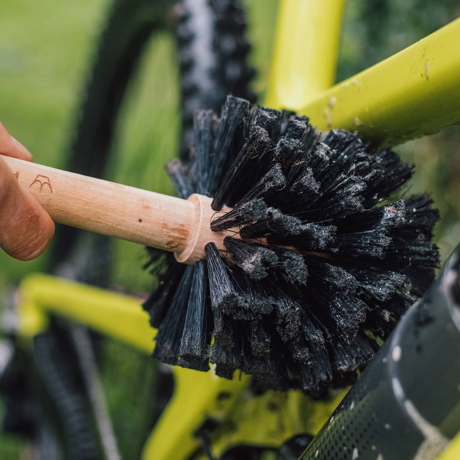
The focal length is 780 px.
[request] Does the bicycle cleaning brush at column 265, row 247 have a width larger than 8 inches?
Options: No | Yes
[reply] No
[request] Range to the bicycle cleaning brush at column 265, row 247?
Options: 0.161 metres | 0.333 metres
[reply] 0.333 metres
